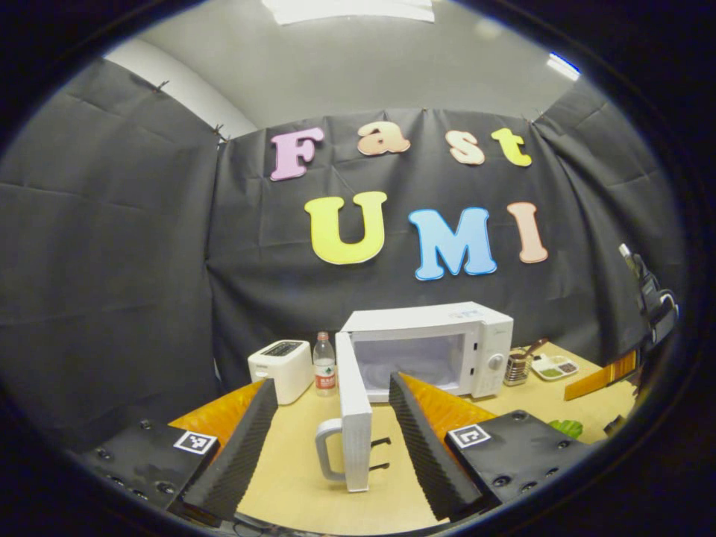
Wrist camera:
Can you tell if the white toaster at <282, 368> is more than 13in away from the camera? Reply YES or NO.
YES
Is the gap between the camera and the spot at pixel <364, 134> smaller than 70in? Reply YES or NO.
YES
Which of these is closer to the viewer: the spot at pixel <483, 379> or the white microwave at <425, 347>? Reply in plain English.
The spot at pixel <483, 379> is closer.
Tell me how far into the scene the spot at pixel <245, 391> sits, measured from the camera. Reply in plain English.
I'd say 4.5in.
Tell me how far into the scene the spot at pixel <422, 256> sits, measured from the camera. Reply in plain English.
Its depth is about 37.0in.
